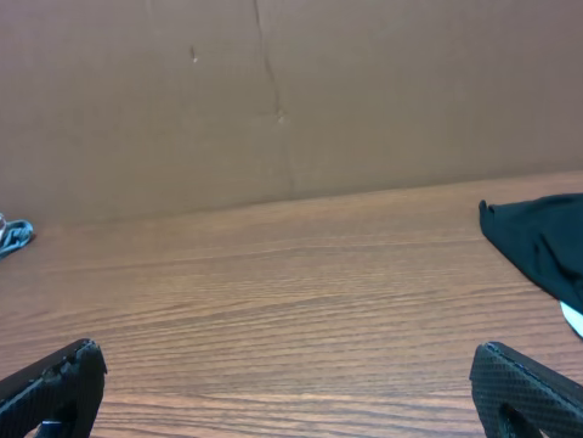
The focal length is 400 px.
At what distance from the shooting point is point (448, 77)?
1.776 feet

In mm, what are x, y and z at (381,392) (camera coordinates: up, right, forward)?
(-131, 68, 298)

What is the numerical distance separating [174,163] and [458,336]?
0.49 metres

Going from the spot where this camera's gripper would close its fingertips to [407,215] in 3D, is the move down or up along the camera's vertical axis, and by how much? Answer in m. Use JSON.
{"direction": "up", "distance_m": 0.039}

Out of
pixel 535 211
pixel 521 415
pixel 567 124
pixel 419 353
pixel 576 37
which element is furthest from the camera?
pixel 567 124

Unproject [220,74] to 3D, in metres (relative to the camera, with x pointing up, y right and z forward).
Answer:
(0.207, -0.102, 0.564)

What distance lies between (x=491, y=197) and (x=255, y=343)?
0.38 m

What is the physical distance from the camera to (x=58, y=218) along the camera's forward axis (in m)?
0.72

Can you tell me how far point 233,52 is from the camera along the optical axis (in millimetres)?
548

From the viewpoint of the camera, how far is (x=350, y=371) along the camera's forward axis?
12.62 inches

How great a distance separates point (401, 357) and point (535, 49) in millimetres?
449

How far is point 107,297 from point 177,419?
231mm

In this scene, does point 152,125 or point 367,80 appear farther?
point 152,125

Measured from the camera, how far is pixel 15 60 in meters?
0.58

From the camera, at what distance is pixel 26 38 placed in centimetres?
55.9

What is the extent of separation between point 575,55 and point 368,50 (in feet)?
0.88

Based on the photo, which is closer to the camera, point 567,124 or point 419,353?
point 419,353

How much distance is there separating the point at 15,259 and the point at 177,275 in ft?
1.09

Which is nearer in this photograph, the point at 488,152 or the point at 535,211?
the point at 535,211

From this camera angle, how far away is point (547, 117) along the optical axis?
0.56m

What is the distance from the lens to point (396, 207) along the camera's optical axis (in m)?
0.56

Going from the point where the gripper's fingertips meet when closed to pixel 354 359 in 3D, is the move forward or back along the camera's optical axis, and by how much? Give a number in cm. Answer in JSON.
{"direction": "forward", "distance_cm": 23.5}

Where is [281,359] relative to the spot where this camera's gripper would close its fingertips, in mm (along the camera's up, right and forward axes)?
(-89, -8, 250)

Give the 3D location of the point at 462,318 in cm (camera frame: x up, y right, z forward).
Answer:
(-8.8, 15.2, 35.2)

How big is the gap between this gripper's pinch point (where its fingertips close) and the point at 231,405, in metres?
0.25

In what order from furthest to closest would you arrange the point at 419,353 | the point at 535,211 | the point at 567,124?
the point at 567,124 → the point at 535,211 → the point at 419,353

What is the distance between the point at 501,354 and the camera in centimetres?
8.4
